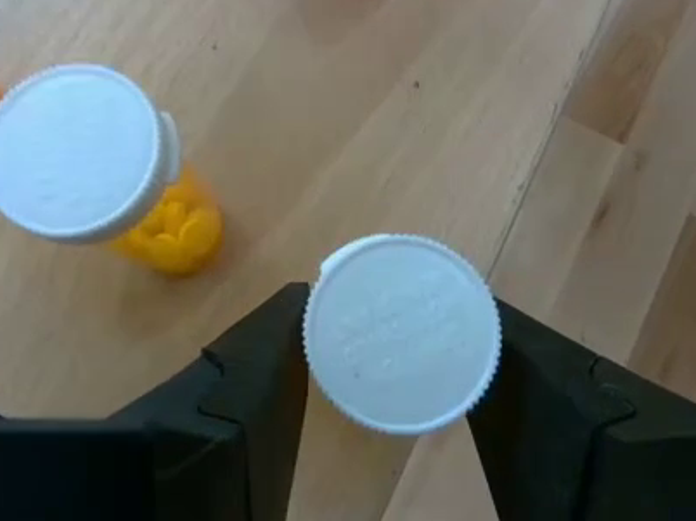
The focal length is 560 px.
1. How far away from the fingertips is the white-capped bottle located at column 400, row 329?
39 millimeters
